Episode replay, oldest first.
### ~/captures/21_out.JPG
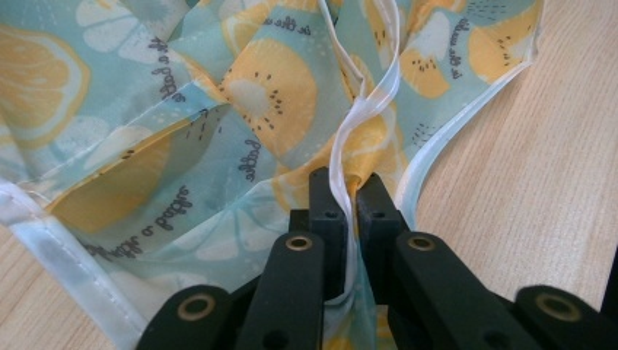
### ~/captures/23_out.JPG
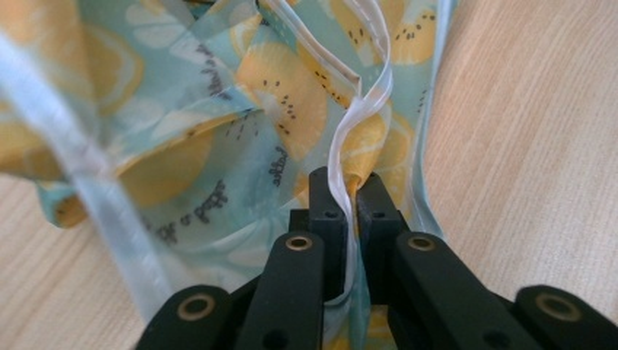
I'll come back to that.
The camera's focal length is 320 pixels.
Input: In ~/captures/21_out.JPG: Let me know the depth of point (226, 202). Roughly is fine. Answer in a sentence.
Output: Its depth is about 0.10 meters.
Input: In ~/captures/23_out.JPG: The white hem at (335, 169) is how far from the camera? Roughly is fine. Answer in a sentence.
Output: It's 0.09 meters away.
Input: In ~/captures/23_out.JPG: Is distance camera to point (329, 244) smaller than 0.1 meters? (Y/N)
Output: Y.
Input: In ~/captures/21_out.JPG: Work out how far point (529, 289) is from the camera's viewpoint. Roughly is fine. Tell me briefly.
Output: About 0.06 meters.
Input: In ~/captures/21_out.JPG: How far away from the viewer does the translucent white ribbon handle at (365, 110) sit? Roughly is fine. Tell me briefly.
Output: Estimated at 0.10 meters.
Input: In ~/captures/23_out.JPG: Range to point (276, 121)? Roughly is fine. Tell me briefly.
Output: Somewhere near 0.11 meters.
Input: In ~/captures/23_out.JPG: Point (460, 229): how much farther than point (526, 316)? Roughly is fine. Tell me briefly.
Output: Around 0.06 meters, I think.
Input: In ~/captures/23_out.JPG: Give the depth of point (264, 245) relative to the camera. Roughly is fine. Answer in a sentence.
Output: It's roughly 0.10 meters from the lens.
